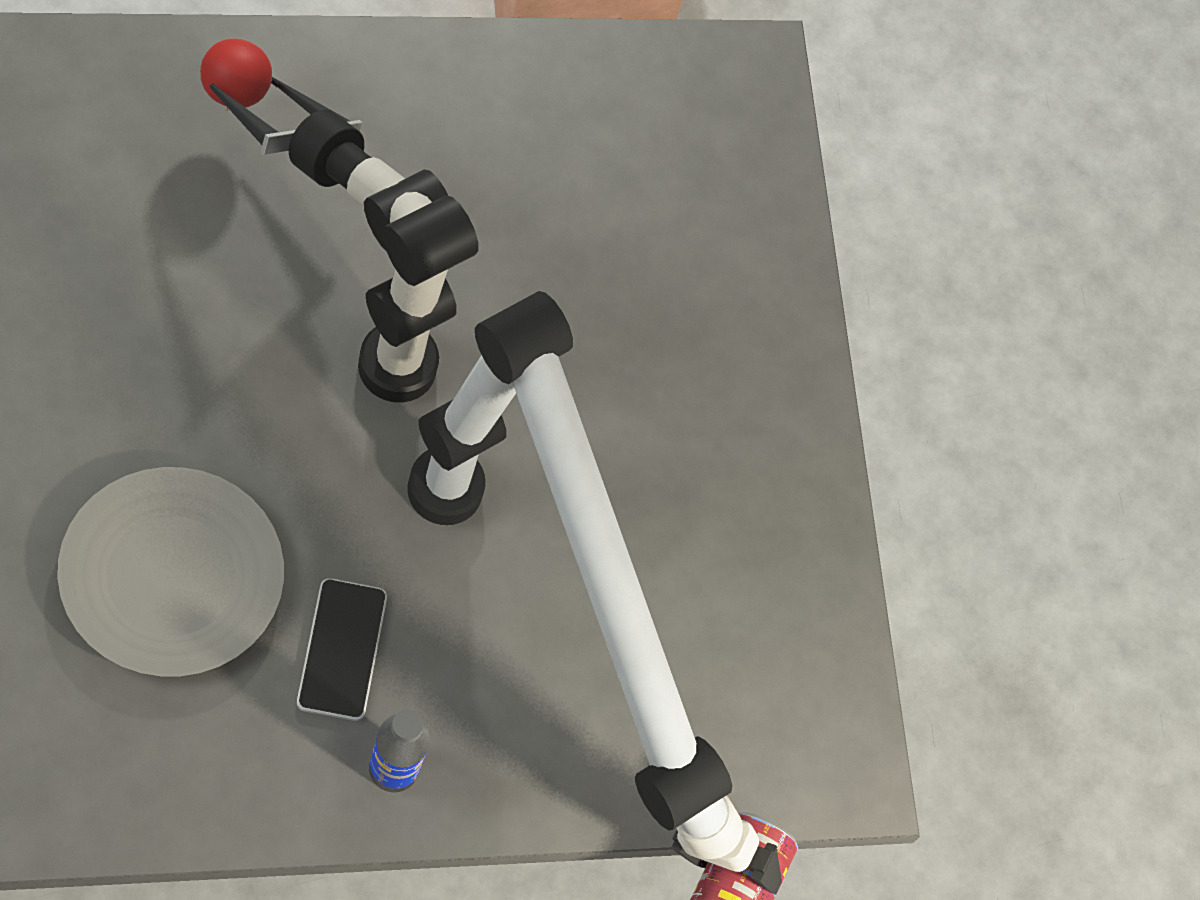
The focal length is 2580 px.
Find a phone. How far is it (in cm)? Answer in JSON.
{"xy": [342, 649], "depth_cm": 265.1}
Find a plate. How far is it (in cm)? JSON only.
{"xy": [170, 571], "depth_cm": 265.8}
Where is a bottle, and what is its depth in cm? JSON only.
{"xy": [399, 751], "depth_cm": 250.2}
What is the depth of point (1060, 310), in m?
3.963
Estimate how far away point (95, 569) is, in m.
2.642
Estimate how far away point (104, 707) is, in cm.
259.4
